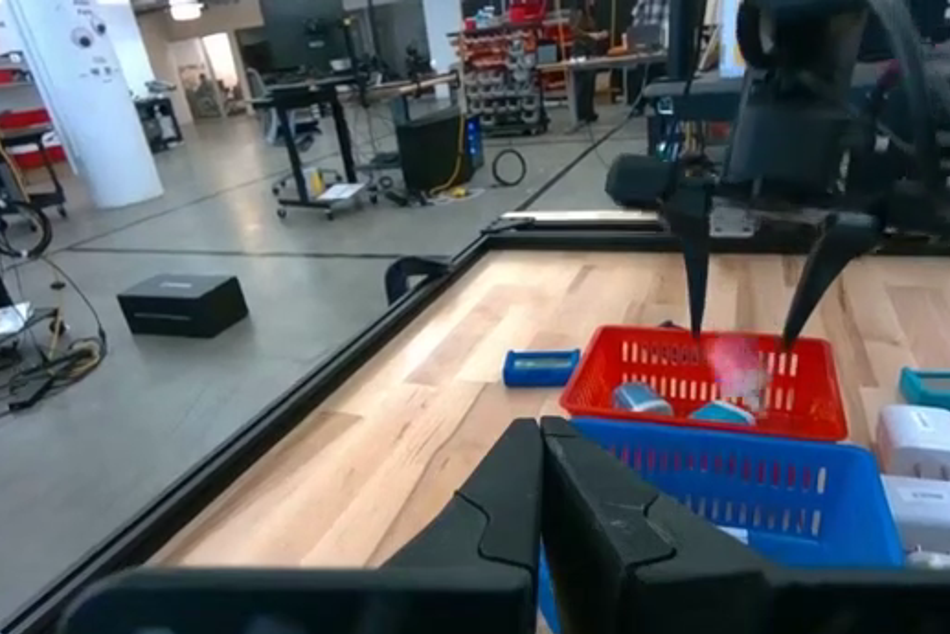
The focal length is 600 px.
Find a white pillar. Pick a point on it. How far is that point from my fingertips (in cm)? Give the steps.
Where the fingertips would meet: pixel (540, 440), depth: about 11.0 cm
White pillar: pixel (68, 48), depth: about 483.7 cm
Forward = object depth - fingertip depth = 483.7 - 11.0 = 472.7 cm
Right of the fingertips: about -343.1 cm
Down from the fingertips: about -238.4 cm
Total distance = sqrt(forward^2 + right^2 + down^2) = sqrt(472.7^2 + (-343.1)^2 + (-238.4)^2) = 630.9 cm
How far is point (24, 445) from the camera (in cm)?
219.1
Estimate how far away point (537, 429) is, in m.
0.099
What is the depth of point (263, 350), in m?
2.654
